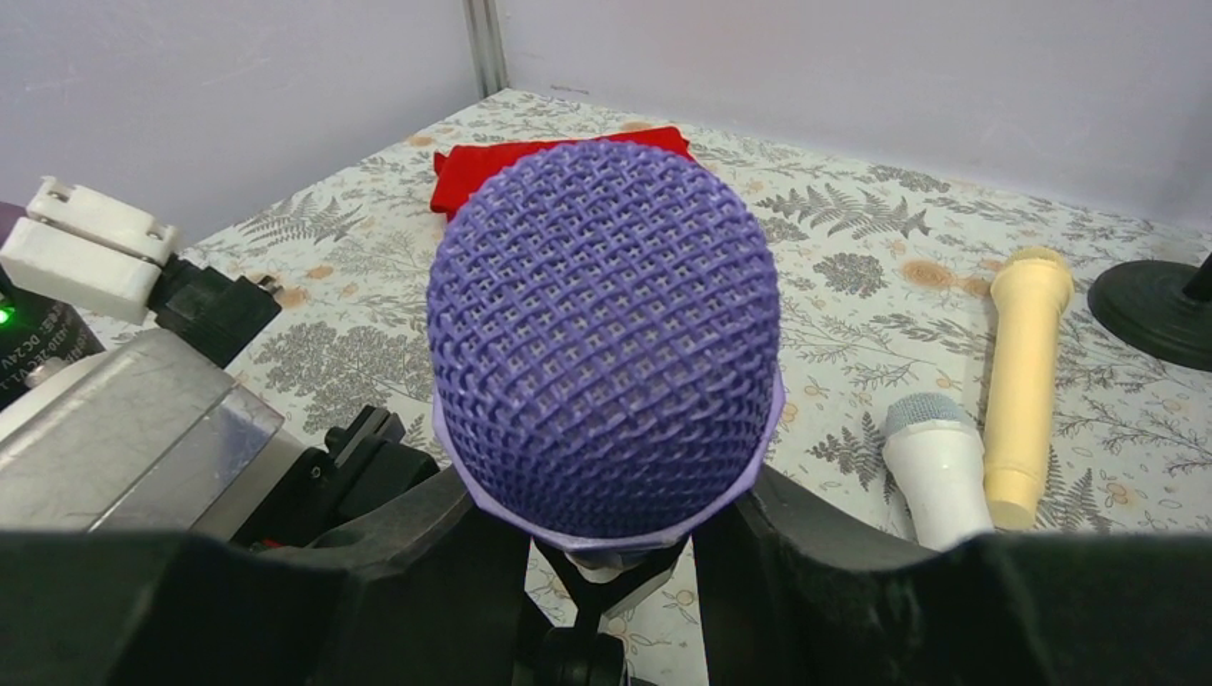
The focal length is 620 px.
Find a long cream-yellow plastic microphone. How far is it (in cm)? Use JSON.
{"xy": [1032, 282], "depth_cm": 41.6}
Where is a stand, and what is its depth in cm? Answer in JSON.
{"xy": [1151, 296], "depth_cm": 43.2}
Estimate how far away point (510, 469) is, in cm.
8.0
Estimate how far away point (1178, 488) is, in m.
0.340
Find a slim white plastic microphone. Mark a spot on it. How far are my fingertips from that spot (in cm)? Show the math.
Where the fingertips would meet: at (608, 426), depth ≈ 14.9 cm
Slim white plastic microphone: at (932, 446), depth ≈ 31.6 cm
Ahead = object depth − fingertip depth = 31.6 − 14.9 = 16.7 cm
Right of the fingertips ≈ 16.6 cm
Down from the fingertips ≈ 3.1 cm
Straight-line distance = √(ahead² + right² + down²) = √(16.7² + 16.6² + 3.1²) = 23.7 cm
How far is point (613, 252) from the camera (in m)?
0.081
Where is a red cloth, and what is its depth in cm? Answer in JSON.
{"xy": [473, 163], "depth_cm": 61.0}
